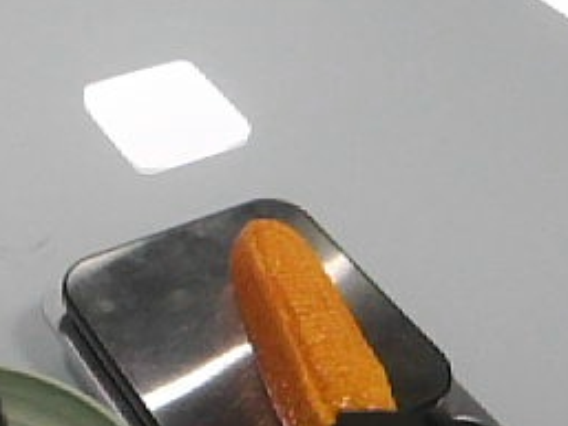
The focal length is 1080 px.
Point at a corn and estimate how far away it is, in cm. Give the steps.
Position in the image: (319, 367)
Opposite edges: (257, 359), (350, 312)
Size in the image = √((350 − 257)² + (359 − 312)²) = 104 px
Real size ≈ 4.2 cm
Distance from the camera = focal length × real size ÷ size in the image = 1080 × 4.2 ÷ 104 = 43.6 cm
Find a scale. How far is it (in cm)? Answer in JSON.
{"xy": [142, 316], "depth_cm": 47.3}
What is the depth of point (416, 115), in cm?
67.1
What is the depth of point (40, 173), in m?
0.60
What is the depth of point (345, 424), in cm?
11.0
